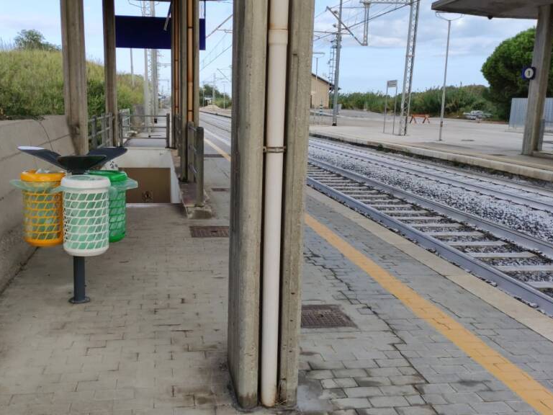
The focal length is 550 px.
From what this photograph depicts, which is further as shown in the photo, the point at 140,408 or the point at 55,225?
the point at 55,225

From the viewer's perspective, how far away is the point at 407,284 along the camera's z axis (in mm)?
5431

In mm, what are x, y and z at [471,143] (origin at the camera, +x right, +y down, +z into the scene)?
(8012, -2631, 23156)

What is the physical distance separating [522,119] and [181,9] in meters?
28.8

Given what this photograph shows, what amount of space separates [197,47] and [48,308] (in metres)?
7.30

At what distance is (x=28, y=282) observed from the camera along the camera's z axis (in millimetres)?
4945

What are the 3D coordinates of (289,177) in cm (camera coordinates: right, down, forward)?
(7, -16, 296)

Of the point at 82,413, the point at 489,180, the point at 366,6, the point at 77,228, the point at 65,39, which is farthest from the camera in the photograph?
the point at 366,6

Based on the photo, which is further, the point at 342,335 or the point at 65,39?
the point at 65,39

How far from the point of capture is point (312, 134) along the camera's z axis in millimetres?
29413

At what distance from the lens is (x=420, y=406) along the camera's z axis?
3.23m

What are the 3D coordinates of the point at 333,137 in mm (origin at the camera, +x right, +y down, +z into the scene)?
(2750, -3403, 27013)

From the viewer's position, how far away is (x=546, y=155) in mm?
18138

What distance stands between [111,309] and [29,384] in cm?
122

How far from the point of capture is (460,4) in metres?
18.2

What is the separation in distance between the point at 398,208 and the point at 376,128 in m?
26.7

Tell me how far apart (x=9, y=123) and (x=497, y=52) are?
53.1 metres

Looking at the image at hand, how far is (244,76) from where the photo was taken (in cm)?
286

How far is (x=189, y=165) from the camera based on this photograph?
1052 centimetres

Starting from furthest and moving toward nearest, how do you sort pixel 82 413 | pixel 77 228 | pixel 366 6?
pixel 366 6
pixel 77 228
pixel 82 413

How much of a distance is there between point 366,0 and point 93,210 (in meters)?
33.1

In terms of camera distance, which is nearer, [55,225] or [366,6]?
[55,225]

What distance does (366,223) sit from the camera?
8178 millimetres
